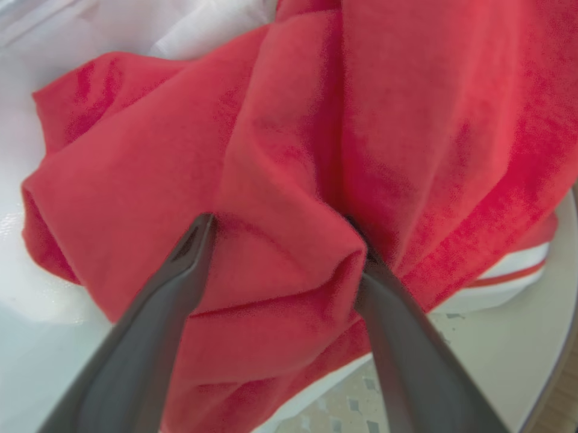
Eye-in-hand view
distance from the red garment at (302, 138) to the surface at (335, 127) is roughly 1.1 cm
Measured from the camera, the surface at (531, 245) is 10.4 cm away.
The camera depth at the red garment at (302, 138) is 8.7 cm.
